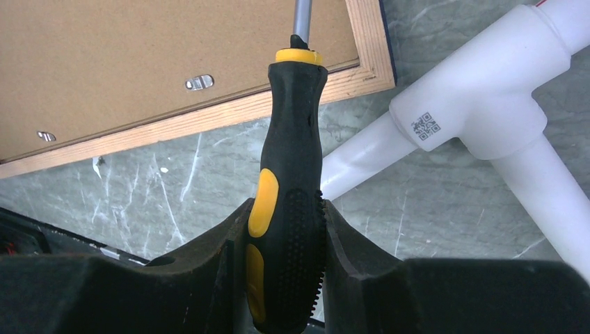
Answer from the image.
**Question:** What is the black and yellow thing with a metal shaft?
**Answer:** It looks like a screwdriver with a black and yellow handle.

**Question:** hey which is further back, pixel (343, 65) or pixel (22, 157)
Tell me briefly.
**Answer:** I think pixel (22, 157).

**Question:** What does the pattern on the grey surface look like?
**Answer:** It has pale, irregular veins running through it, like marble.

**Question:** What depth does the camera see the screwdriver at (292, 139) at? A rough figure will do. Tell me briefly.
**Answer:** Looks like 11 centimetres.

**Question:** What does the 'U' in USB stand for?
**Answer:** Universal

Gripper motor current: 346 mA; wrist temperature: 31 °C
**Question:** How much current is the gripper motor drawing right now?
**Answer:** The gripper motor is drawing 346 mA.

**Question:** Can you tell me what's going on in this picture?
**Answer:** A dark gripper at the bottom of the view is around the handle of a black and yellow tool. Behind it are a wood-edged brown panel and a white branching pipe, resting on a grey marbled surface.

